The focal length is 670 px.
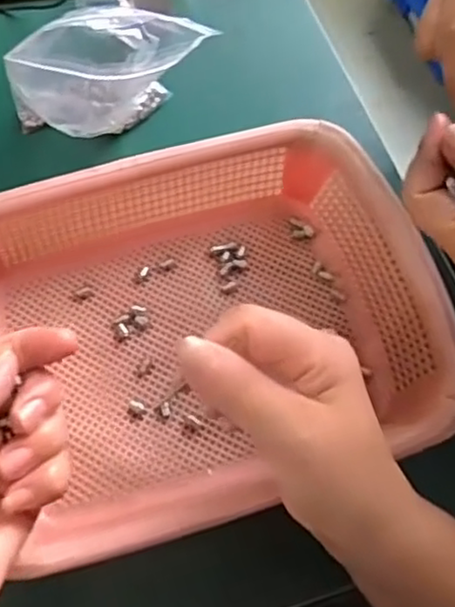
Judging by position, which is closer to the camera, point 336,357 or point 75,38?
point 336,357

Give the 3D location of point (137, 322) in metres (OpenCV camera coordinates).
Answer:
(-0.063, 0.012, 0.464)

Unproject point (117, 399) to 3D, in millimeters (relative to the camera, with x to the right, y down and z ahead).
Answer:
(-74, 62, 451)

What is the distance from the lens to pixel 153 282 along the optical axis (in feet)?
1.557

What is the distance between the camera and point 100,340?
0.461 metres

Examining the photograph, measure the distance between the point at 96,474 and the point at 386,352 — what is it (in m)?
0.201

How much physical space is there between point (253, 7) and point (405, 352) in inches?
13.45

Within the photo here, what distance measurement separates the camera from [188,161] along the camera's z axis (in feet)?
1.463

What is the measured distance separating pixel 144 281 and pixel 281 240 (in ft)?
0.342

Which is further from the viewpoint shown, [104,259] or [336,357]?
[104,259]

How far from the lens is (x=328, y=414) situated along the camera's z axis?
0.292 m

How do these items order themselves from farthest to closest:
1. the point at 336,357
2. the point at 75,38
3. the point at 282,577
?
the point at 75,38, the point at 282,577, the point at 336,357

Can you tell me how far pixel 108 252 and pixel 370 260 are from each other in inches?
7.24

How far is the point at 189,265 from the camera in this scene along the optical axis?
1.577ft

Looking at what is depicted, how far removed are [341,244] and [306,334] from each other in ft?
0.630

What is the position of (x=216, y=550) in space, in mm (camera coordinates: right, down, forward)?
(-9, 151, 446)

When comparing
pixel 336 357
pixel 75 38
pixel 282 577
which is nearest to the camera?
pixel 336 357

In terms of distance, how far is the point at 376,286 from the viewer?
454 millimetres

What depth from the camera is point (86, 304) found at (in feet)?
1.534

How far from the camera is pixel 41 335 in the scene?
0.316 meters

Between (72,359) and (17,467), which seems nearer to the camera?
(17,467)

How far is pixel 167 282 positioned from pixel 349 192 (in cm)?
13.9

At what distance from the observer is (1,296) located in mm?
456
